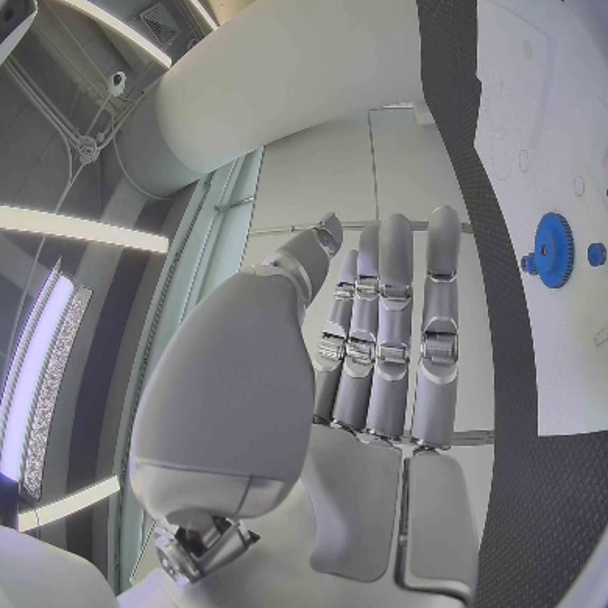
**Question:** How far off is the spot at pixel <339, 197> from whoever took this picture? Use feet.
**Answer:** 4.3

**Question:** Does the spot at pixel <328, 162> appear deeper in the image than the spot at pixel <253, 102>? (yes/no)
**Answer:** yes

**Question:** What's the distance to the spot at pixel <282, 119> from the camera position? Use feet.
**Answer:** 3.4

